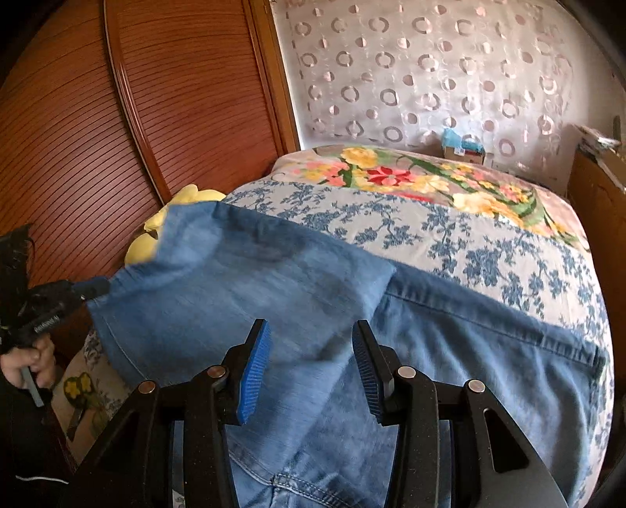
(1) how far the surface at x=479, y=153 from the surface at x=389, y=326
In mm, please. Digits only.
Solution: 1704
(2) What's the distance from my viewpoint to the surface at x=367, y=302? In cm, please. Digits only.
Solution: 19.7
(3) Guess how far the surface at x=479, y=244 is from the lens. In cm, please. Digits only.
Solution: 27.4
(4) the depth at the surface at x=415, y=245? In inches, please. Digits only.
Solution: 11.6
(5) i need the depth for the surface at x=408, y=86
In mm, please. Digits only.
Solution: 1259
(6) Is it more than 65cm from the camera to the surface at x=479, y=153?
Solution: yes
